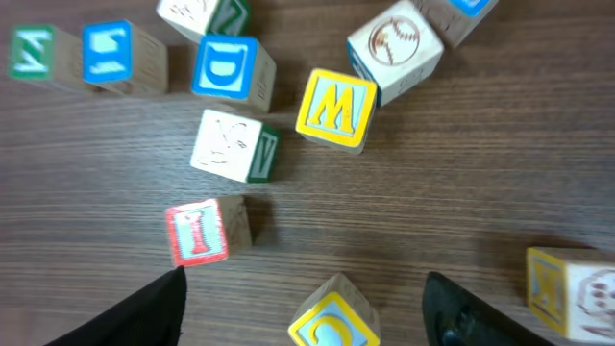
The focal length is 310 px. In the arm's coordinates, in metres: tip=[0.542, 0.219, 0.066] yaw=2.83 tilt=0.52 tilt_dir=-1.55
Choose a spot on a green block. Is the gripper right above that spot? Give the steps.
Green block: at (31, 61)
Going straight down, the gripper lands at: (330, 245)
Error right in the picture ≈ -0.165 m
Error up in the picture ≈ 0.101 m
Picture right, in the arm's axes = (cos(yaw), sin(yaw)) = (cos(2.83), sin(2.83)) = (-0.952, 0.307)
Picture up, in the arm's axes = (-sin(yaw), cos(yaw)) = (-0.307, -0.952)
Move = error right × picture right + error up × picture up = -0.165 × (-0.952, 0.307) + 0.101 × (-0.307, -0.952) = (0.126, -0.147) m
Goal = tip + move = (0.542, 0.219) + (0.126, -0.147) = (0.668, 0.072) m
Length of the move = √(0.126² + (-0.147)²) = 0.194 m
Lined up (within 0.02 m)? 0.194 ≥ 0.02, so no
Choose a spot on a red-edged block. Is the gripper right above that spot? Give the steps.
Red-edged block: at (208, 227)
Going straight down, the gripper lands at: (330, 245)
Error right in the picture ≈ -0.055 m
Error up in the picture ≈ 0.011 m
Picture right, in the arm's axes = (cos(yaw), sin(yaw)) = (cos(2.83), sin(2.83)) = (-0.952, 0.307)
Picture up, in the arm's axes = (-sin(yaw), cos(yaw)) = (-0.307, -0.952)
Move = error right × picture right + error up × picture up = -0.055 × (-0.952, 0.307) + 0.011 × (-0.307, -0.952) = (0.049, -0.027) m
Goal = tip + move = (0.542, 0.219) + (0.049, -0.027) = (0.591, 0.192) m
Length of the move = √(0.049² + (-0.027)²) = 0.056 m
Lined up (within 0.02 m)? 0.056 ≥ 0.02, so no
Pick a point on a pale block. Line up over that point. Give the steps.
Pale block: at (235, 145)
Going straight down, the gripper lands at: (330, 245)
Error right in the picture ≈ -0.041 m
Error up in the picture ≈ 0.050 m
Picture right, in the arm's axes = (cos(yaw), sin(yaw)) = (cos(2.83), sin(2.83)) = (-0.952, 0.307)
Picture up, in the arm's axes = (-sin(yaw), cos(yaw)) = (-0.307, -0.952)
Move = error right × picture right + error up × picture up = -0.041 × (-0.952, 0.307) + 0.050 × (-0.307, -0.952) = (0.024, -0.060) m
Goal = tip + move = (0.542, 0.219) + (0.024, -0.060) = (0.566, 0.159) m
Length of the move = √(0.024² + (-0.060)²) = 0.065 m
Lined up to begin with (within 0.02 m)? 0.065 ≥ 0.02, so no
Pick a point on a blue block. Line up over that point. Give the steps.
Blue block: at (227, 52)
Going straight down, the gripper lands at: (330, 245)
Error right in the picture ≈ -0.045 m
Error up in the picture ≈ 0.095 m
Picture right, in the arm's axes = (cos(yaw), sin(yaw)) = (cos(2.83), sin(2.83)) = (-0.952, 0.307)
Picture up, in the arm's axes = (-sin(yaw), cos(yaw)) = (-0.307, -0.952)
Move = error right × picture right + error up × picture up = -0.045 × (-0.952, 0.307) + 0.095 × (-0.307, -0.952) = (0.014, -0.104) m
Goal = tip + move = (0.542, 0.219) + (0.014, -0.104) = (0.556, 0.115) m
Length of the move = √(0.014² + (-0.104)²) = 0.105 m
Lined up to begin with (within 0.02 m)? 0.105 ≥ 0.02, so no
